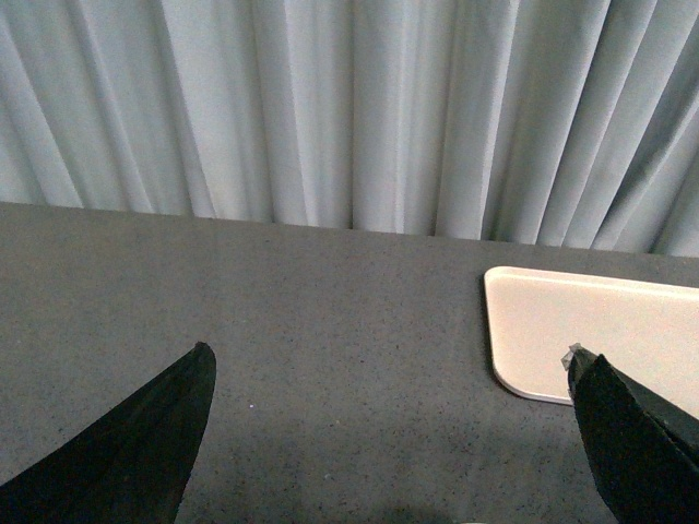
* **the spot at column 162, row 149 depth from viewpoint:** 27.0 inches
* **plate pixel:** column 589, row 326
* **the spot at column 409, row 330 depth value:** 19.2 inches
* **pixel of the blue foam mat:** Can't see any blue foam mat
